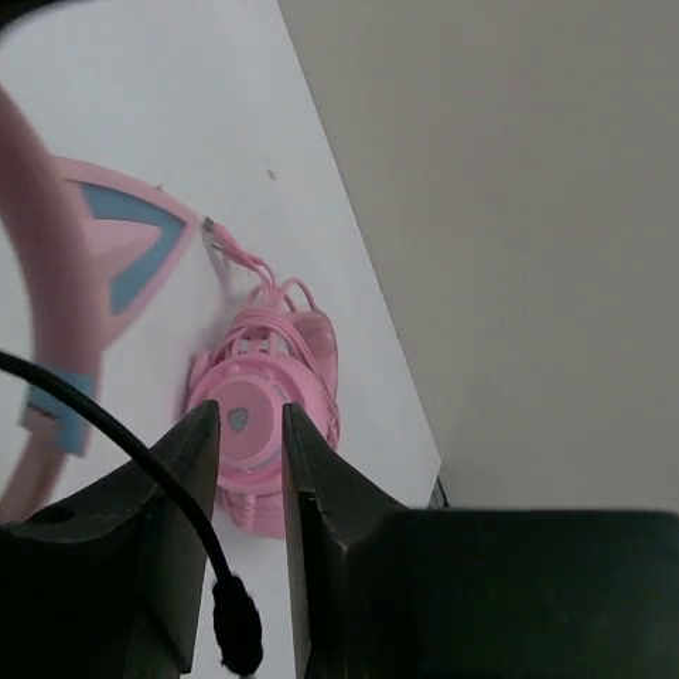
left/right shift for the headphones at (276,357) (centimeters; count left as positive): -0.8
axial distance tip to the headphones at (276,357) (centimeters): 16.7
